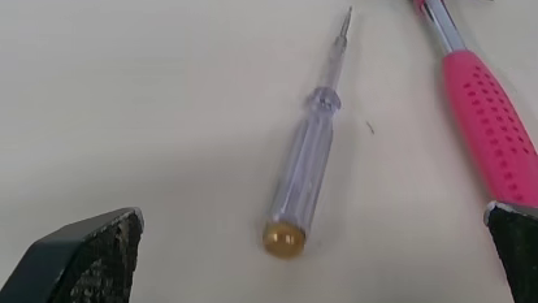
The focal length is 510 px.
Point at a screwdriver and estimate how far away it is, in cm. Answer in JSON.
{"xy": [283, 237], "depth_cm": 14.0}
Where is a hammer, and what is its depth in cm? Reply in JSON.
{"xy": [497, 139], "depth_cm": 15.9}
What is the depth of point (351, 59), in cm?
19.3
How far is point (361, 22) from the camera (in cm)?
20.7
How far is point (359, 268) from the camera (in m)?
0.14
